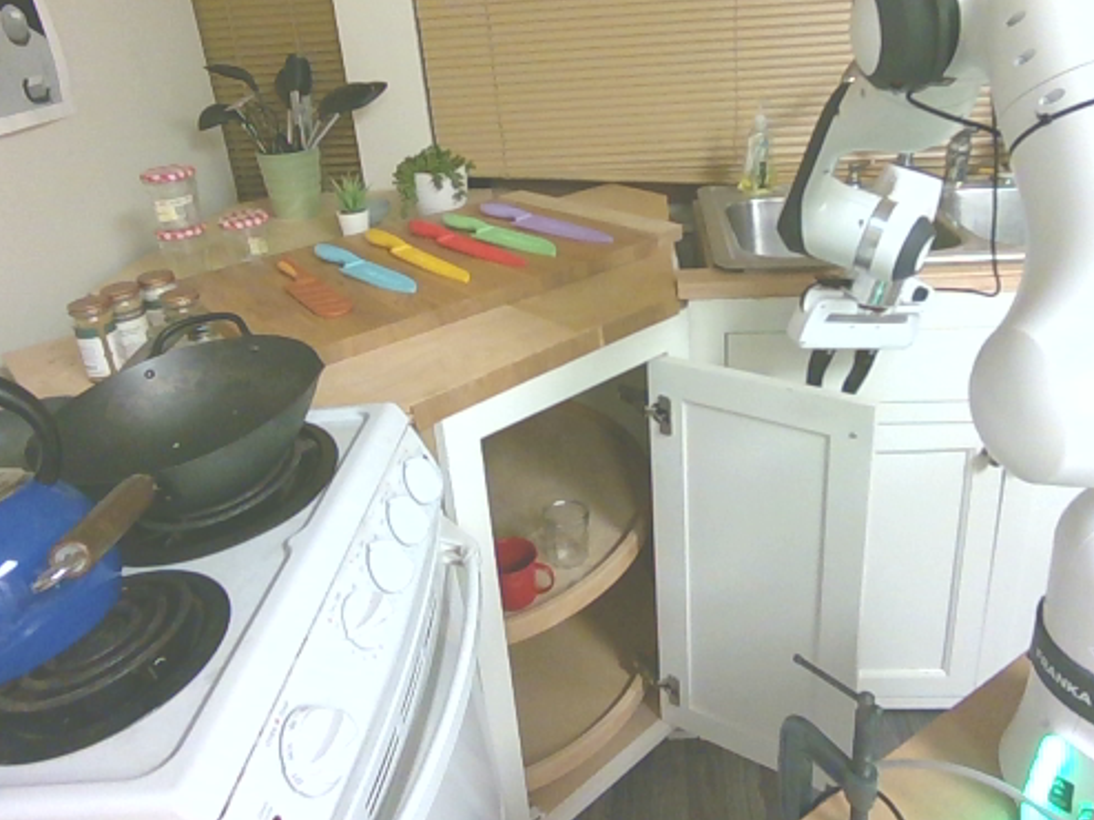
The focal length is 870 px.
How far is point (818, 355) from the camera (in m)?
1.186
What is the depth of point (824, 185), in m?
0.997
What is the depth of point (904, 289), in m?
1.129
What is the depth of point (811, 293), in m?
1.132
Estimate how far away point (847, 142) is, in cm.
91.5
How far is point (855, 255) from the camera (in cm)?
102.7
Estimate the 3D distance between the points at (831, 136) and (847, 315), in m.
0.310
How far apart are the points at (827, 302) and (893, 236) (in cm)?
15.3
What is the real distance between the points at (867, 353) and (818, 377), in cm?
7.9
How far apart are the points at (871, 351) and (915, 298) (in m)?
0.100
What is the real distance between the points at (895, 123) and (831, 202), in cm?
19.4
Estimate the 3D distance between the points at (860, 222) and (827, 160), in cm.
10.2
